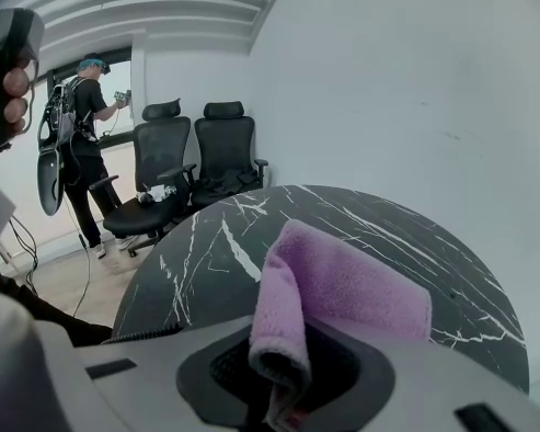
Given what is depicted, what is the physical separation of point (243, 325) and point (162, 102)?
1.74m

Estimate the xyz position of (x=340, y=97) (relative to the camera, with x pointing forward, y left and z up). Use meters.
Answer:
(0.644, -0.305, 0.556)

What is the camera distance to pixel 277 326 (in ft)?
0.23

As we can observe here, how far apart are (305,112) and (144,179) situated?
124.5 cm

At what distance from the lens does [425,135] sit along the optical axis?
384 mm

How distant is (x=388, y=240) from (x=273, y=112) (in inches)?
47.31

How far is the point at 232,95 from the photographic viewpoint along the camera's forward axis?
4.485 ft

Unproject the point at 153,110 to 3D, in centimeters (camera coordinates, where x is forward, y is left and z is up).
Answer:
(106.9, 90.9, 82.9)

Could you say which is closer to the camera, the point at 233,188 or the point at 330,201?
the point at 330,201

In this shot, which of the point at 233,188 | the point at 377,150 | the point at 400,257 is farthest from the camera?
the point at 233,188

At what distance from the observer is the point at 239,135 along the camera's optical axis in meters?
1.37

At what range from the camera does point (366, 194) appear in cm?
53.6

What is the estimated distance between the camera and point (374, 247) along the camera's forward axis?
29.1 centimetres

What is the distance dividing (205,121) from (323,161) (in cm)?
109.8

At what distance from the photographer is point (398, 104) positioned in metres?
0.44

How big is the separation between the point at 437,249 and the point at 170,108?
168.2 cm

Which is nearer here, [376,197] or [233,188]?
[376,197]

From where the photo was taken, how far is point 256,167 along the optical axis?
4.762ft

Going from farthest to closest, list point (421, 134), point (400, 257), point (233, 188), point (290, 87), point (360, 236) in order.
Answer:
point (233, 188) > point (290, 87) > point (421, 134) > point (360, 236) > point (400, 257)

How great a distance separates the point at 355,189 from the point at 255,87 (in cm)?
129.4

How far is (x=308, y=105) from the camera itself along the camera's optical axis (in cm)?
83.1

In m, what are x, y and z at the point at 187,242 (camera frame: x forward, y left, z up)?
(0.302, 0.158, -0.049)

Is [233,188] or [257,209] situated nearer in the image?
[257,209]
